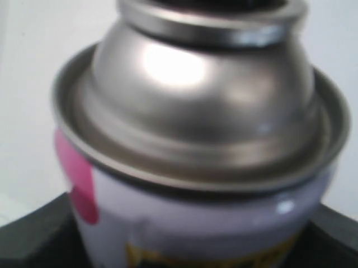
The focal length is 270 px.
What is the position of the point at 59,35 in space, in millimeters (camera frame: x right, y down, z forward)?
(-108, -79, 253)

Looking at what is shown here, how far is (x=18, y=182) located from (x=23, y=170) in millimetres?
17

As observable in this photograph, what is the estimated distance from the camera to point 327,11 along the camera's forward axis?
0.188 meters

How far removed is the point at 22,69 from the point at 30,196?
0.131 m

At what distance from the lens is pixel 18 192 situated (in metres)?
0.299

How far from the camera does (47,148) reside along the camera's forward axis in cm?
27.8

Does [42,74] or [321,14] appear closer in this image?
[321,14]

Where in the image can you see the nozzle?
[223,4]

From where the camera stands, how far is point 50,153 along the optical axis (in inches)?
10.92

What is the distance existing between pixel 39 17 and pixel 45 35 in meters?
0.017

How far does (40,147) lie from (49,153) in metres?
0.012

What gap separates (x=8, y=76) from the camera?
0.281 m

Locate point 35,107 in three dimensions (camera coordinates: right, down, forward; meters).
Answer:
(-0.141, -0.014, 0.275)

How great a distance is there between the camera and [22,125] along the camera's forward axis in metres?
0.285

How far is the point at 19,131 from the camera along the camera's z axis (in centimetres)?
28.7

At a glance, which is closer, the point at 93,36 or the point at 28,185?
the point at 93,36

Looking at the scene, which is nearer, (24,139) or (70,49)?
(70,49)

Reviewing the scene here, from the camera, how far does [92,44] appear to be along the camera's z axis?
0.794 feet
